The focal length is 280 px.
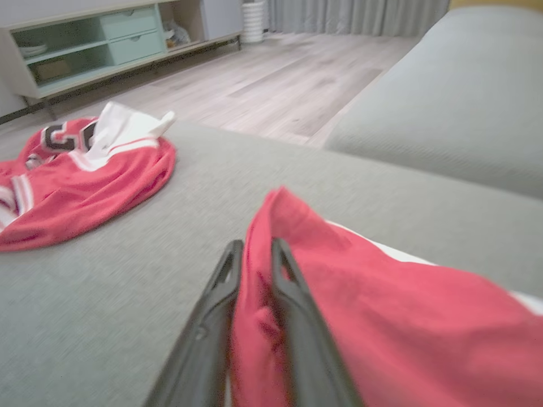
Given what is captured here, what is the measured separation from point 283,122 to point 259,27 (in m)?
2.195

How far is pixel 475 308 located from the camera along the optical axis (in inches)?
5.85

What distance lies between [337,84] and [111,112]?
175.5 cm

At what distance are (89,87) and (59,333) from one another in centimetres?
249.8

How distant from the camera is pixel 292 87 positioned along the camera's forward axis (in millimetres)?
1888

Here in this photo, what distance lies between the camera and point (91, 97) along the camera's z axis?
200.6 centimetres

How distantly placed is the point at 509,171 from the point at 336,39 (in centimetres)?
311.4

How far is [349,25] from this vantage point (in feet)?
10.701

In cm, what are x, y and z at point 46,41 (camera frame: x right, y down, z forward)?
(-144.1, -104.6, 173.4)

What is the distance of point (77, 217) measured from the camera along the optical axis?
26.5 cm

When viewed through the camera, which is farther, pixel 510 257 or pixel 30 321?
pixel 510 257

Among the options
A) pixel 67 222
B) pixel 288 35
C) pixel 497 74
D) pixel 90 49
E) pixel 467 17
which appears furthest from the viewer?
pixel 288 35

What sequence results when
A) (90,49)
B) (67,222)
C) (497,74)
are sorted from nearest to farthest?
1. (67,222)
2. (497,74)
3. (90,49)

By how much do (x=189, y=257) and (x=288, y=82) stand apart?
6.466ft

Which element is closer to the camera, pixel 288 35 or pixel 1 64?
pixel 1 64

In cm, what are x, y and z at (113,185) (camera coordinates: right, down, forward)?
(-17.7, -2.0, 30.4)

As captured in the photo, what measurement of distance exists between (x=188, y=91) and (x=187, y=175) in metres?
1.817

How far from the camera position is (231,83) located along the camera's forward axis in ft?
6.662

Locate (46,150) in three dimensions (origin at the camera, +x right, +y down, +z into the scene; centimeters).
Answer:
(-30.3, -7.3, 35.9)

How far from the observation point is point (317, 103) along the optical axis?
1.633 meters

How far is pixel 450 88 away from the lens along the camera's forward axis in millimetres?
621

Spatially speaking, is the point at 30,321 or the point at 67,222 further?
the point at 67,222

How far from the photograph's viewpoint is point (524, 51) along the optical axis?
885 mm
